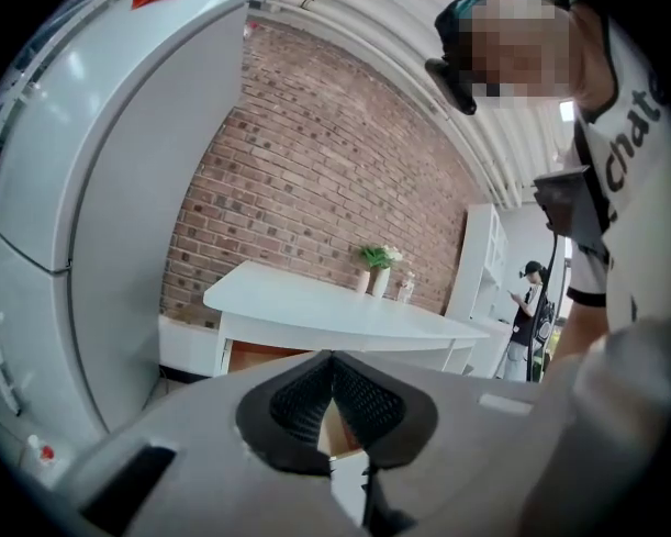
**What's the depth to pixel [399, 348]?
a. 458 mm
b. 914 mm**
a

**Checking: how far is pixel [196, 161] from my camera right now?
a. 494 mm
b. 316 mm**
a

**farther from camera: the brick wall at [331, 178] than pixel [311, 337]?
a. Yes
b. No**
a

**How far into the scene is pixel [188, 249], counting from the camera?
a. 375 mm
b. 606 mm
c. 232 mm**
b

